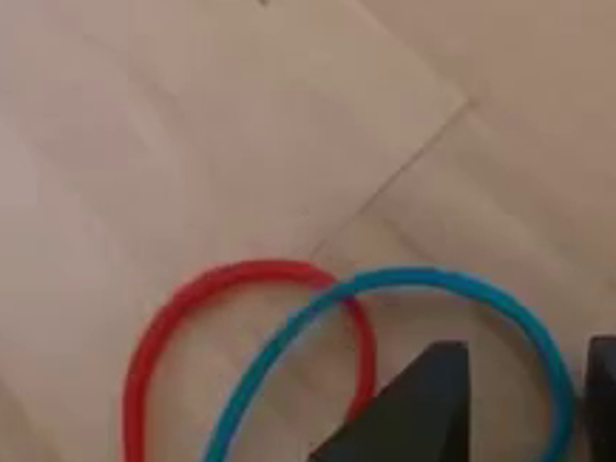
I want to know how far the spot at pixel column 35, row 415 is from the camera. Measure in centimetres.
12.3 cm from the camera.

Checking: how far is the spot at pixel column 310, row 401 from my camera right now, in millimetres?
115 mm from the camera.

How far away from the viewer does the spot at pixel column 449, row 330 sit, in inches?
4.5 in from the camera.

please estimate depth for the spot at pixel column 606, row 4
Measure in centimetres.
12.4 cm.

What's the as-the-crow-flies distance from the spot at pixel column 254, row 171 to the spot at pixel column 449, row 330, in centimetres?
They're about 3.5 cm apart.

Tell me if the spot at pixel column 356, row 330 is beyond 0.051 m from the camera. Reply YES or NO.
YES

